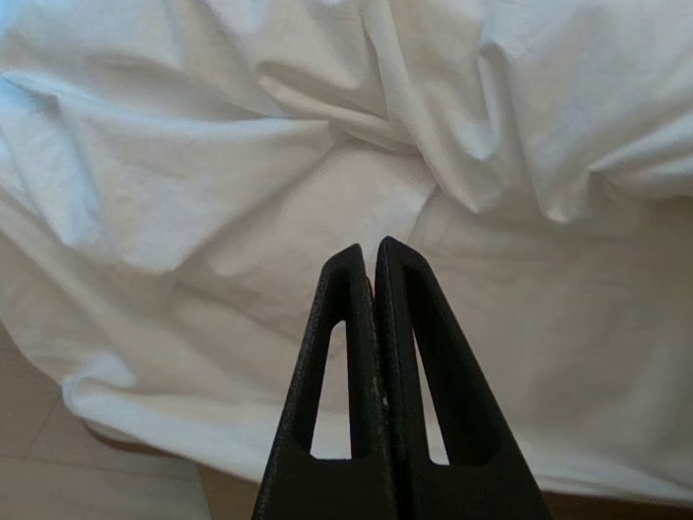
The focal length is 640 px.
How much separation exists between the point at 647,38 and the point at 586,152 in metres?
0.06

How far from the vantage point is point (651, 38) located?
300 mm

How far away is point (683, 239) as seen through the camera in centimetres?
39.9

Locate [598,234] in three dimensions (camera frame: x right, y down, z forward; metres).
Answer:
(0.153, -0.015, 0.402)

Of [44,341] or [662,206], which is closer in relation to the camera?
[662,206]

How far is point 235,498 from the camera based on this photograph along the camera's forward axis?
73.4 cm

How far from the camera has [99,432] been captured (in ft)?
1.80

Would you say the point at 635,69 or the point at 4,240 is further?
the point at 4,240

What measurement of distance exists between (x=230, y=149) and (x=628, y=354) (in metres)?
0.30

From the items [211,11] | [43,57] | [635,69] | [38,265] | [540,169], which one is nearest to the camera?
[635,69]

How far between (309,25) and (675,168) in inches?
8.12

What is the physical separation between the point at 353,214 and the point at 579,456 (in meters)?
0.27

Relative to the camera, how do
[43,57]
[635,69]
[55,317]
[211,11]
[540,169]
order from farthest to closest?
[55,317] → [43,57] → [211,11] → [540,169] → [635,69]

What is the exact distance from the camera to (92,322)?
50.5 centimetres

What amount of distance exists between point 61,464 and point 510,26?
2.736ft

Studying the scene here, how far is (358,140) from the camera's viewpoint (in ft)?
1.38

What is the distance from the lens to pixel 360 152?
16.68 inches

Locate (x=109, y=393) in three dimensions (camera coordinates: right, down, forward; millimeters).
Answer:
(-207, 116, 547)

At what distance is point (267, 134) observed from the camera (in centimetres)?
39.6

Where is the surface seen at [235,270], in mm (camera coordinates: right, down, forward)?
(-76, 8, 435)

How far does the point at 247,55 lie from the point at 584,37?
17.7cm

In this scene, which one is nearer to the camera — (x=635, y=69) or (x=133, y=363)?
(x=635, y=69)

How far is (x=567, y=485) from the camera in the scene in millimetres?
506
